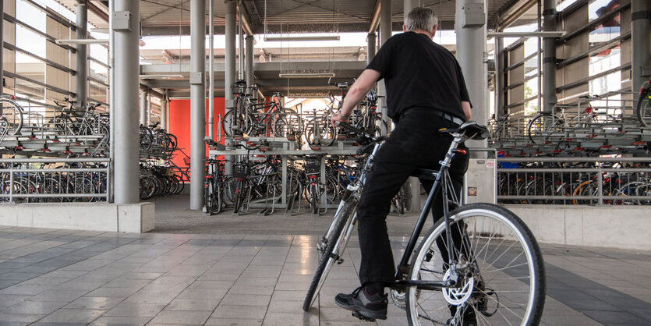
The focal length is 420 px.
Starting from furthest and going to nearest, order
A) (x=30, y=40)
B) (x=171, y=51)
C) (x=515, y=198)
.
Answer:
(x=171, y=51)
(x=30, y=40)
(x=515, y=198)

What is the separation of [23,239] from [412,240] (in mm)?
5508

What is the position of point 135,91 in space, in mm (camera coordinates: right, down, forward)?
(-2892, -1084, 6418)

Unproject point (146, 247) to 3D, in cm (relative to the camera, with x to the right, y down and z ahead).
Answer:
(-216, 102, 507)

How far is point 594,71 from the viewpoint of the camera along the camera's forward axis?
1614cm

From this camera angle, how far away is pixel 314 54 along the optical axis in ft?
86.9

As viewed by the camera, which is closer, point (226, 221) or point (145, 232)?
point (145, 232)

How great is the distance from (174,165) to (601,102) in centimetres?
1661

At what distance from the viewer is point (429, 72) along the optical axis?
2252 mm

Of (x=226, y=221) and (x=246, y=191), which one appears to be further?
(x=246, y=191)

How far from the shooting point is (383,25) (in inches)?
549

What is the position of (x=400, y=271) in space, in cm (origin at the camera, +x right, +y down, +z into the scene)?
(38, 55, 215)

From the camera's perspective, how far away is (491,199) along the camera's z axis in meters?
5.82

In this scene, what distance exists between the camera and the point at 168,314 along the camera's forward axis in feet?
8.94

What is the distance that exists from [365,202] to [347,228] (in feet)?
1.21

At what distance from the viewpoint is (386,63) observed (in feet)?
7.49

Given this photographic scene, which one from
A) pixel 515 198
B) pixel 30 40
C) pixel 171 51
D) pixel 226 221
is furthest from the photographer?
pixel 171 51

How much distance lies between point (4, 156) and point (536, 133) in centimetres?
1602

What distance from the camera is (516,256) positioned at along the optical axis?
183 cm

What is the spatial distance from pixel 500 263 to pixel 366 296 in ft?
2.54

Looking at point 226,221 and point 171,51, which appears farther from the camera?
point 171,51

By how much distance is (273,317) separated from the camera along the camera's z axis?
266 cm

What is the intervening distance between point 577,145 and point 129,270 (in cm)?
1047
